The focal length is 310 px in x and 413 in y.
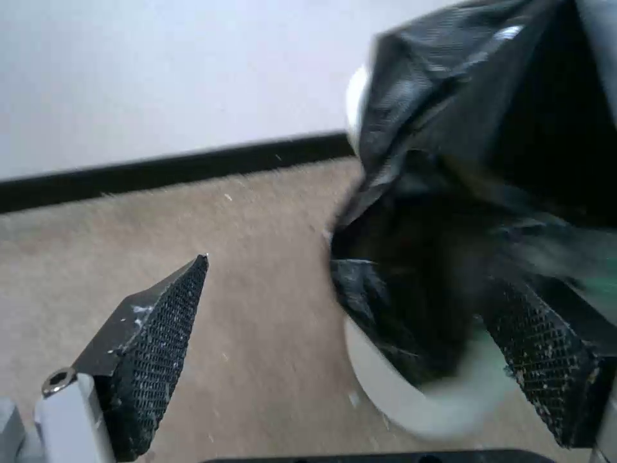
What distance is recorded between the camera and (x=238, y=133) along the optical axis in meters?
0.619

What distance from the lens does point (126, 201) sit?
23.70 inches

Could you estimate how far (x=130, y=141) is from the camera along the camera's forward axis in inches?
22.51

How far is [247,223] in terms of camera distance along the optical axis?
0.580 m

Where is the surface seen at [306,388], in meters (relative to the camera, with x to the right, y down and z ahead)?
(-0.001, 0.156, 0.421)

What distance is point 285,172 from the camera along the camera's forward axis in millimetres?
661

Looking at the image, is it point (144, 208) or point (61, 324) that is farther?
point (144, 208)

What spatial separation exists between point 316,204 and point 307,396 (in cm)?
28.5

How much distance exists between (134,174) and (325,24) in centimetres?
41.6

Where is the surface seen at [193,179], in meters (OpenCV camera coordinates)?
(-0.231, -0.084, 0.633)

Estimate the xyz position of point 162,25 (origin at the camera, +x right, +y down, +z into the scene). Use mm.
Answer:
(-229, -247, 490)

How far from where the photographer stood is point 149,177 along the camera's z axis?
0.611 meters

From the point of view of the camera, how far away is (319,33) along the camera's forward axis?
1.824 ft

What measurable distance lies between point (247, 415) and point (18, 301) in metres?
0.389

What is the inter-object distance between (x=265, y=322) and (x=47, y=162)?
0.450 m

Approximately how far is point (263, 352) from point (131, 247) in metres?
0.282

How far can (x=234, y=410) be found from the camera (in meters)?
0.403

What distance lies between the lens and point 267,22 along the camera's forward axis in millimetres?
526

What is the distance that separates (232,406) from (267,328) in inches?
3.73
